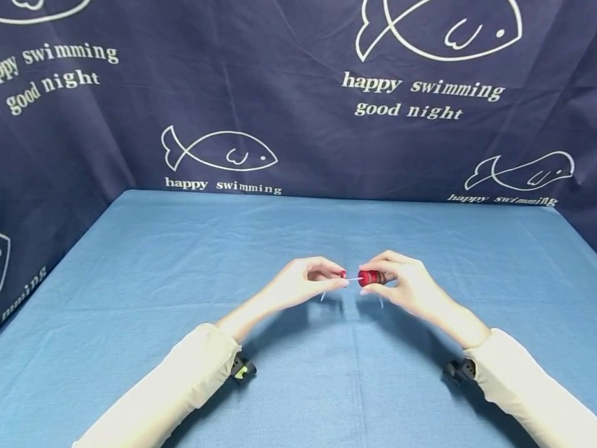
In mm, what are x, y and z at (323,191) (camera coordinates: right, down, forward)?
(56, -80, 715)

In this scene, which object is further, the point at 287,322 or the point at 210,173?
the point at 210,173

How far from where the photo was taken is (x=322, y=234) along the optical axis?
25.45 inches

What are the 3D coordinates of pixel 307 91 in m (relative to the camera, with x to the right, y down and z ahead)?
(0.015, -0.244, 0.540)

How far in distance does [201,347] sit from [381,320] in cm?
26.3

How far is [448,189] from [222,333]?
1.843 feet

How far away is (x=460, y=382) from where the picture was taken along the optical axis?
0.38 meters

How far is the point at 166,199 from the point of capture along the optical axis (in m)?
0.74

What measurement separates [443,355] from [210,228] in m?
0.48

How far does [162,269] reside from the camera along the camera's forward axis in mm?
588

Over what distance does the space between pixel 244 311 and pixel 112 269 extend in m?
0.32

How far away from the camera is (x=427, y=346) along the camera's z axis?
0.46 metres

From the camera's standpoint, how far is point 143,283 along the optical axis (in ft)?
1.85

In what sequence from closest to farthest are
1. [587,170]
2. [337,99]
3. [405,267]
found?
[405,267]
[337,99]
[587,170]

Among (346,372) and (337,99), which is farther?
(337,99)

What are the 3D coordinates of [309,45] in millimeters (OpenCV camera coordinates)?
(16, -296, 483)

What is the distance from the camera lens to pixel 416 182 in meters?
0.67

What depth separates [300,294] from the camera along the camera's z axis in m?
0.43

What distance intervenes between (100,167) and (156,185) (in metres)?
0.11

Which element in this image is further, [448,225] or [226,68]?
[448,225]

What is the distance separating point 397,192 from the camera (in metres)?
0.70

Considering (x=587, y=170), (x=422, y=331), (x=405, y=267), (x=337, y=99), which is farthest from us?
(x=587, y=170)

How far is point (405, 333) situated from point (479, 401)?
0.13 metres
